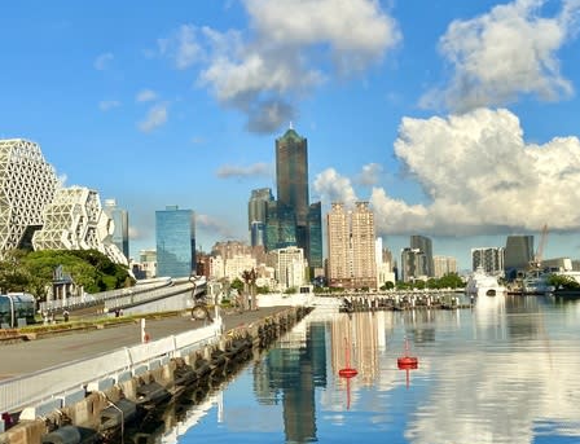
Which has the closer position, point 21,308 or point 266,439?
point 266,439

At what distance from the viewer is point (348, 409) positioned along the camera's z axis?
105ft

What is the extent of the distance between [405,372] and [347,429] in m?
18.6

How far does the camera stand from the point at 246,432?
90.8 ft

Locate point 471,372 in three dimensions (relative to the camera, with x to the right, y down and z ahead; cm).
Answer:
(919, 760, 4463)

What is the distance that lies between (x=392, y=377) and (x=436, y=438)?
18.5m

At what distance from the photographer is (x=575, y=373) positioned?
139 ft

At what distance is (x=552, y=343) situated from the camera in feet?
214

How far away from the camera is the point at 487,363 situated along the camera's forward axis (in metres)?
49.9

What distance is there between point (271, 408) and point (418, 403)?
220 inches

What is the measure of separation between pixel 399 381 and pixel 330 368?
9610 mm

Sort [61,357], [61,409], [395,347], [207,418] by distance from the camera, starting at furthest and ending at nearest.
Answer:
[395,347] > [61,357] > [207,418] > [61,409]

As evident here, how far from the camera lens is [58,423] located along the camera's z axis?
22307mm

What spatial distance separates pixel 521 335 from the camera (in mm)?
76814

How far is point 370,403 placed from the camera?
33380mm

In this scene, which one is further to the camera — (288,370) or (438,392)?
(288,370)

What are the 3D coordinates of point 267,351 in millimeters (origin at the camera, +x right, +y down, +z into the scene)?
(-1691, 9700, 65798)

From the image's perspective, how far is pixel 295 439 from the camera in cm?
2587

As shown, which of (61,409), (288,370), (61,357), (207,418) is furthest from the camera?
(288,370)

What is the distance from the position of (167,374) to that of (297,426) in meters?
9.47

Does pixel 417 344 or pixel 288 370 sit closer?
pixel 288 370

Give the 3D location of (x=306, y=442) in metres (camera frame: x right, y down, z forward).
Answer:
(0.47, 6.36, 25.30)

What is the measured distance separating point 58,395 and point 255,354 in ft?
131
